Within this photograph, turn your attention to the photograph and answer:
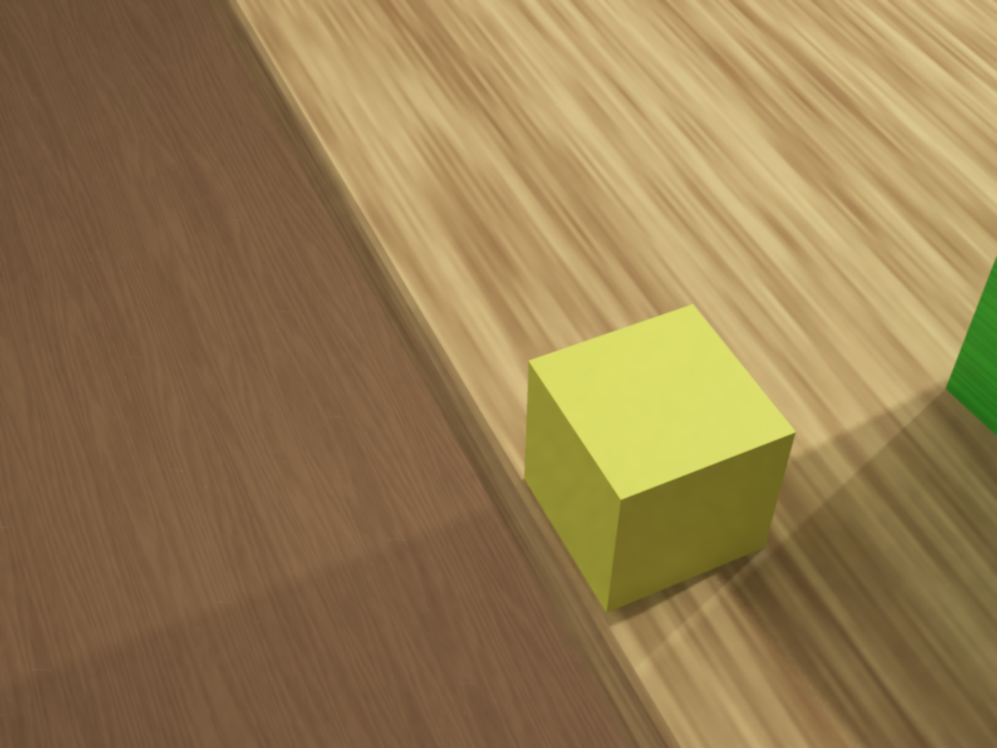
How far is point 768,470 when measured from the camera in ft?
1.074

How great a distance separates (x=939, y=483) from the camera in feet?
1.216

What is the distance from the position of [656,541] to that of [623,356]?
0.154 feet

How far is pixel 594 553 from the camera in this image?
1.100 ft

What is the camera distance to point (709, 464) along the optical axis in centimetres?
31.3

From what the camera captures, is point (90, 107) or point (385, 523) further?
point (90, 107)

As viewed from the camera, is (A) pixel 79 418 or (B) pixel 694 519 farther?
(A) pixel 79 418

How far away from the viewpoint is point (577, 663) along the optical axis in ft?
4.350

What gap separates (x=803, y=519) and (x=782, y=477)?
0.112ft

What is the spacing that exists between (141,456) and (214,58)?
2.514 feet

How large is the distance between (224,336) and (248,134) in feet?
1.299

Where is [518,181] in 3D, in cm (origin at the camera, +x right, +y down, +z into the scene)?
(0.7, -6.6, 45.6)

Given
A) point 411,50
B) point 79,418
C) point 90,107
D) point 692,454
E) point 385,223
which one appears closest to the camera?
point 692,454

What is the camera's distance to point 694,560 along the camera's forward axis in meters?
0.343

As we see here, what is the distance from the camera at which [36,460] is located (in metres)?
1.491

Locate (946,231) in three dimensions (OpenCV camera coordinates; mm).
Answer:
(148, -47, 441)

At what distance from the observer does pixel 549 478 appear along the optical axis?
1.146 feet
